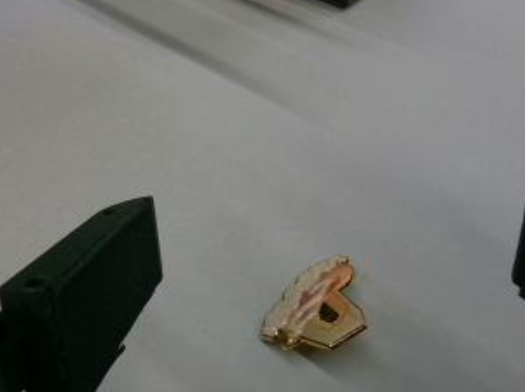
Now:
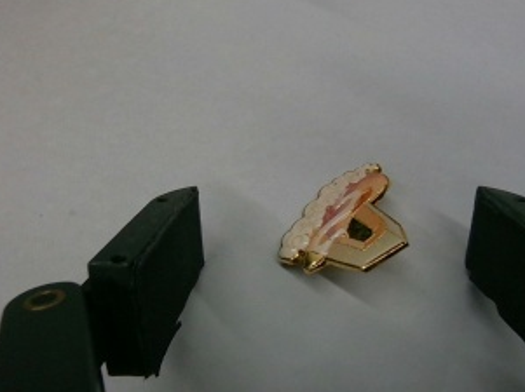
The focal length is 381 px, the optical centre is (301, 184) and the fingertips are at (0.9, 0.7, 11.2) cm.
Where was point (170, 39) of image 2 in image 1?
[177, 139]
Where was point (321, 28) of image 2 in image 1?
[304, 136]
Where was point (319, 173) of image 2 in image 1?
[298, 261]
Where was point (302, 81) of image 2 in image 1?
[287, 180]
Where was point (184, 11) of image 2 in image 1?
[190, 115]
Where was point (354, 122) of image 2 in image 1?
[328, 218]
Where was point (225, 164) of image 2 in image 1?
[219, 251]
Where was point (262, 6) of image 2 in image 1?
[255, 114]
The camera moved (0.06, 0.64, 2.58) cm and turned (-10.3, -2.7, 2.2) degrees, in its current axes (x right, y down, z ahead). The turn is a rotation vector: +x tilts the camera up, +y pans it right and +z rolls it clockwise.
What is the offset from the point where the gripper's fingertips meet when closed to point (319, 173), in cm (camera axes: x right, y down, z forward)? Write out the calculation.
Same point in image 1: (298, 261)
Lens distortion: small, but the shift is too small to rely on once the turn is undone
Estimated depth ≈ 11.6 cm
Right of the camera = (x - centre x) × depth / focal length = (319 - 301) × 11.6 / 381 = 0.5 cm
Down from the camera = (y - centre y) × depth / focal length = (173 - 184) × 11.6 / 381 = -0.3 cm
Offset = (right, down, depth) - fingertips = (0.5, -0.3, 11.6) - (0.9, 0.7, 11.2) = (-0.4, -1.0, 0.4) cm
If I closed now, would that point be between the fingertips? maybe
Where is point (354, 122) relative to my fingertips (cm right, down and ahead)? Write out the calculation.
Same point in image 1: (328, 218)
Lens distortion: small
With the camera's turn undone = (328, 218) rotated by (10.3, 2.7, -2.2) degrees = (346, 148)
Disparity in y = 148 - 122 = 26 px
Pixels from centre = 148 - 184 = -36 px
Depth = (focal length × move down - pixels from centre × move ahead) / disparity = (381 × 0.64 - (-36) × 2.58) / 26 = (243.84 - (-92.88)) / 26 = 336.72 / 26 = 13.0 cm
Right of the camera = (x - centre x) × depth / focal length = (354 - 301) × 13.0 / 381 = 1.8 cm
Down from the camera = (y - centre y) × depth / focal length = (122 - 184) × 13.0 / 381 = -2.1 cm
Offset = (right, down, depth) - fingertips = (1.8, -2.1, 13.0) - (0.9, 0.7, 11.2) = (0.9, -2.8, 1.8) cm
If I closed now, would that point be between the fingertips? no
